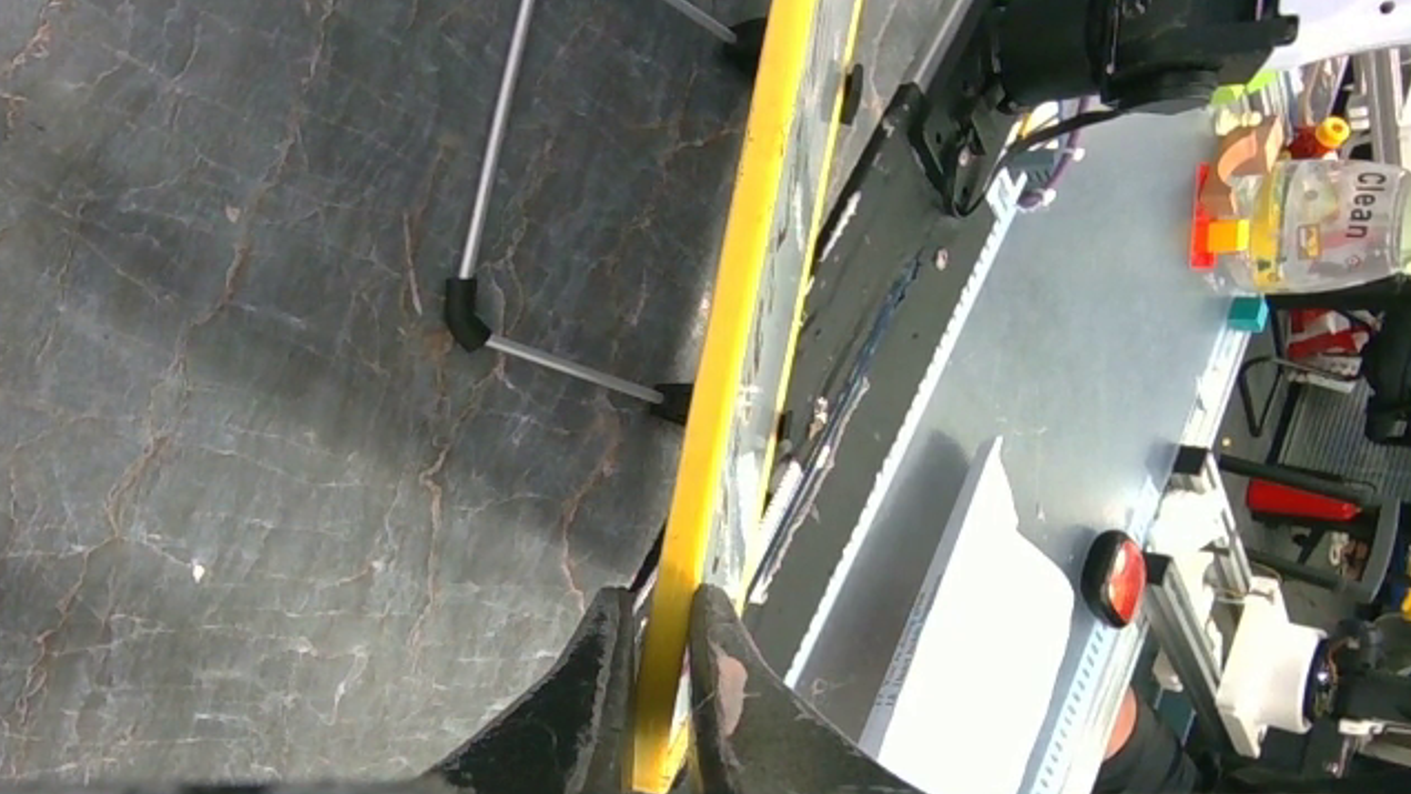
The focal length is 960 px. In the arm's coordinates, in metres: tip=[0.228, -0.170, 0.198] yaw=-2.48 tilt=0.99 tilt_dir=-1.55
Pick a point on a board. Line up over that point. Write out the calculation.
Board: pixel (715, 520)
Where the gripper would land: (236, 483)
Error right in the picture ≈ 0.004 m
Error up in the picture ≈ 0.015 m (measured parallel to the ground, though from here the point appears below the landing spot)
Picture right, in the arm's axes = (cos(yaw), sin(yaw)) = (cos(-2.48), sin(-2.48)) = (-0.789, -0.614)
Picture up, in the arm's axes = (-sin(yaw), cos(yaw)) = (0.614, -0.789)
Move = error right * picture right + error up * picture up = 0.004 * (-0.789, -0.614) + 0.015 * (0.614, -0.789) = (0.006, -0.014) m
New position = tip + move = (0.228, -0.170) + (0.006, -0.014) = (0.234, -0.184) m
Distance to move = sqrt(0.006^2 + (-0.014)^2) = 0.015 m
Lined up already (within 0.02 m)? 0.015 < 0.02, so yes
